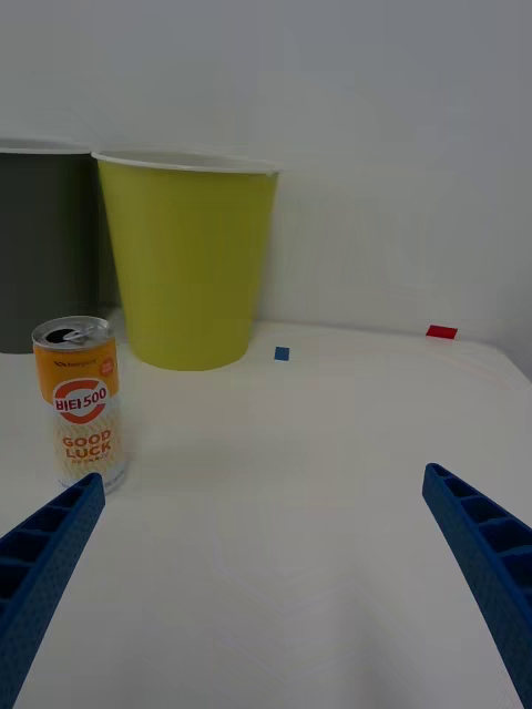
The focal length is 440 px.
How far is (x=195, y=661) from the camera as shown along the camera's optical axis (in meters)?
0.240

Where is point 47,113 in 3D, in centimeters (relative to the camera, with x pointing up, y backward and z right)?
(31.5, -55.4, -27.6)

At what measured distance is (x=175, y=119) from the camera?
0.552 metres

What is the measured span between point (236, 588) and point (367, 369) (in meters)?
0.357

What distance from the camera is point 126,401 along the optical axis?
0.457 m

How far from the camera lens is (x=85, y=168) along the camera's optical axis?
47.2cm

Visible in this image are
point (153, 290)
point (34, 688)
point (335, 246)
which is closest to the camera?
point (34, 688)

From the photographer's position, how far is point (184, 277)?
1.501ft

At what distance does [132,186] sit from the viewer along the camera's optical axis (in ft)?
1.342

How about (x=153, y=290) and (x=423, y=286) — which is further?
(x=423, y=286)

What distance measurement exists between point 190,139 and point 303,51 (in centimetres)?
17.1

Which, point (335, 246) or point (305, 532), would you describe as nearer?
point (305, 532)

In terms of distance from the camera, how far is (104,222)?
0.580 metres

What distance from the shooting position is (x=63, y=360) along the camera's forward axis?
0.275 meters

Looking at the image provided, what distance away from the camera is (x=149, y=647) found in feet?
0.803

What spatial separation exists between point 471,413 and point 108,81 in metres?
0.595

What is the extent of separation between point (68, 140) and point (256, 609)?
0.591 metres

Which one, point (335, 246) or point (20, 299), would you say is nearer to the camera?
point (20, 299)

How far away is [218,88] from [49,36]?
0.683ft

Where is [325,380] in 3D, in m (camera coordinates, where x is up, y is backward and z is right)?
(-0.028, -0.536, 0.078)

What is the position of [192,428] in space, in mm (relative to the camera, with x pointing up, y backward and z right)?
(-69, -427, -68)

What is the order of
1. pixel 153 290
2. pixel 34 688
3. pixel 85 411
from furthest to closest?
pixel 153 290 > pixel 85 411 > pixel 34 688

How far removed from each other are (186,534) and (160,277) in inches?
10.28
